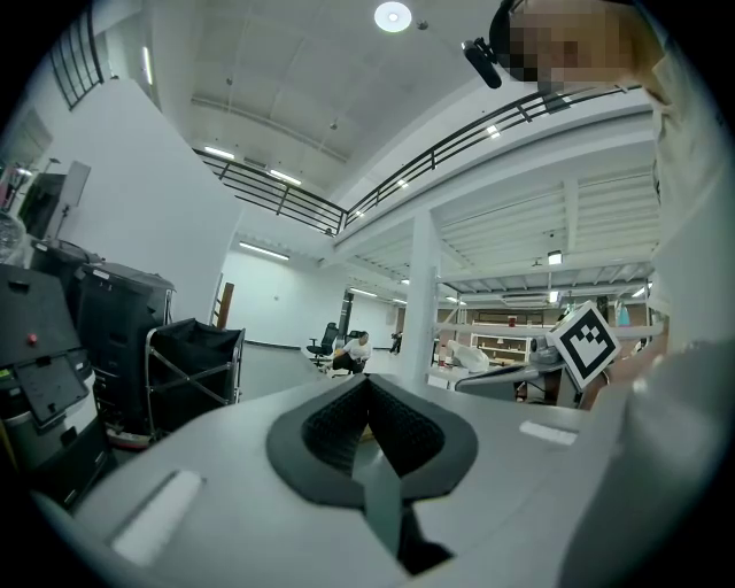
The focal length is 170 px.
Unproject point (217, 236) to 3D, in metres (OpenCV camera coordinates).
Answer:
(-1.485, -0.543, 1.364)

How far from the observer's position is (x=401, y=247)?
10.968 feet

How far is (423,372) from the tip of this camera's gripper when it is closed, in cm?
160.0

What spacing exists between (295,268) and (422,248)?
375.9 cm

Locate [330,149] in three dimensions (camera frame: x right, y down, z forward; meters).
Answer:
(-1.161, -4.413, 4.487)

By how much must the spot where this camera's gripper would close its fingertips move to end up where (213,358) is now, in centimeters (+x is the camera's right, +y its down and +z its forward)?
(-82.3, 30.9, 59.1)

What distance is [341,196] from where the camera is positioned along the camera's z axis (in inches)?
196.21

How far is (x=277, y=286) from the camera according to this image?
4.195m

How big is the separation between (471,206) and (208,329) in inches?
112.62

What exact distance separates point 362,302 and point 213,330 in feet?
15.127

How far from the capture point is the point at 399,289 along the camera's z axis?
547.7 centimetres

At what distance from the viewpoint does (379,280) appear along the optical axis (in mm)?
5334

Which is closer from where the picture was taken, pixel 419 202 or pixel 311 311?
pixel 419 202

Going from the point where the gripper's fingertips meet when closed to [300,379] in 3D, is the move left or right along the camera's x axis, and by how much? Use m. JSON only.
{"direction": "left", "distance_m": 1.064}

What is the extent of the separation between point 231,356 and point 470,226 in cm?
296.5

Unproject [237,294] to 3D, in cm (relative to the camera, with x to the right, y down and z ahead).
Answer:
(-314.0, 9.8, 361.4)

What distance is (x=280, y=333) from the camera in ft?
13.625

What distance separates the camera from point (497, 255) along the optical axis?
9.065 feet

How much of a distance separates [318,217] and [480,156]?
354.2 centimetres

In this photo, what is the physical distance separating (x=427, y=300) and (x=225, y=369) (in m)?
1.595

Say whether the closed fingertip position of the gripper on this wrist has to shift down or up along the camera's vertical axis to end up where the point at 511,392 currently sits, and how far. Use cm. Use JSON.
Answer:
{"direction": "down", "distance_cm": 4.7}

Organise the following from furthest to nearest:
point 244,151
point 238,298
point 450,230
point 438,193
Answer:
point 244,151, point 238,298, point 450,230, point 438,193

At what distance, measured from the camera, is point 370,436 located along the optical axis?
53.13 inches

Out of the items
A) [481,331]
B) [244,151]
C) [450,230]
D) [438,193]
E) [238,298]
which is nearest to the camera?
[481,331]

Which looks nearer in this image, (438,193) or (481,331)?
(481,331)

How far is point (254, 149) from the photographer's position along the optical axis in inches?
170.48
